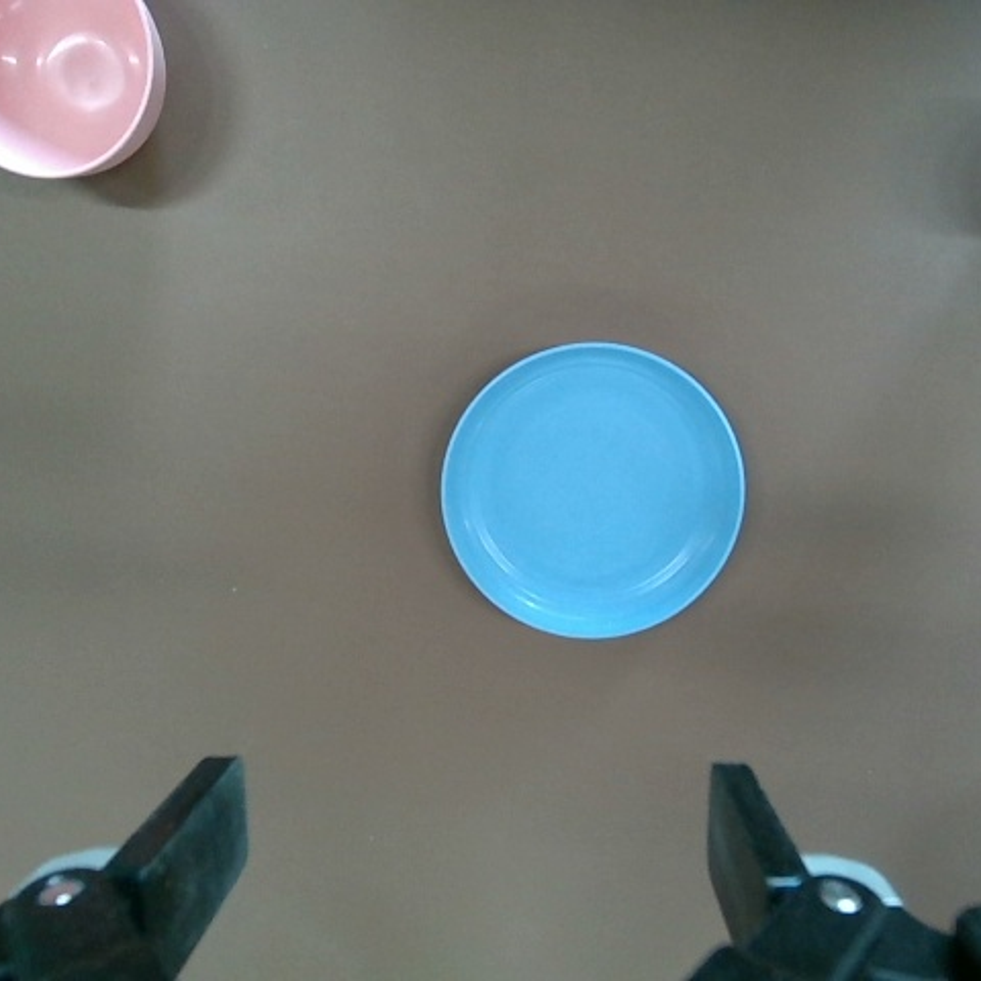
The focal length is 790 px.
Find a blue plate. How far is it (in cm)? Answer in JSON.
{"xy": [593, 481], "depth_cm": 53.8}
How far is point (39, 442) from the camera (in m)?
0.55
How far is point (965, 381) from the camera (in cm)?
51.9
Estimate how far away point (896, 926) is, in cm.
10.2
